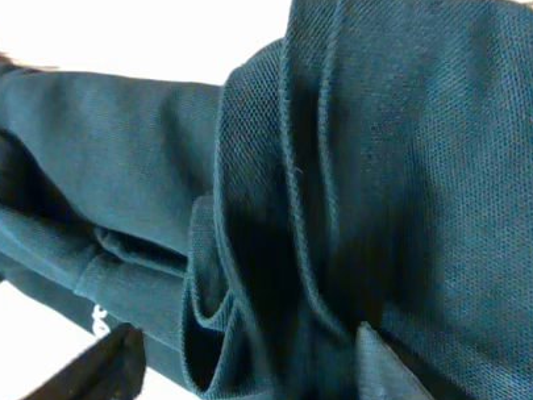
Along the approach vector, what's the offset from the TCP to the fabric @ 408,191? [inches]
0.6 inches.

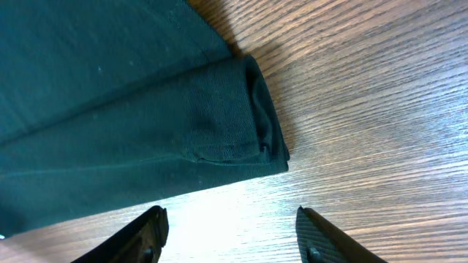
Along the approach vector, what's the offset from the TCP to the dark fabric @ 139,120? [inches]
3.3 inches.

